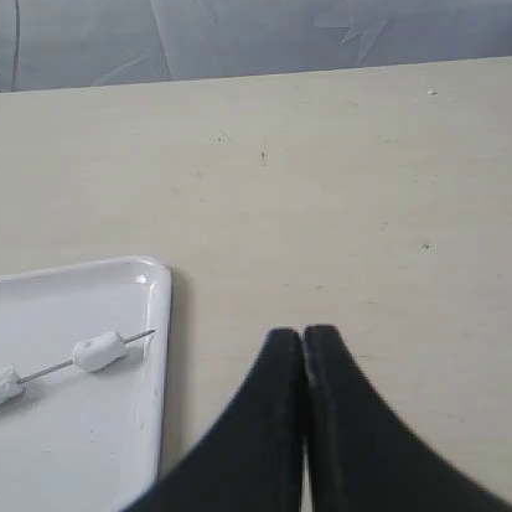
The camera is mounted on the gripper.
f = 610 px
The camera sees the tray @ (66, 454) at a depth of 0.31 m.
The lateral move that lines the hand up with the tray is 0.12 m to the left.
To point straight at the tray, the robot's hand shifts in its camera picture down.
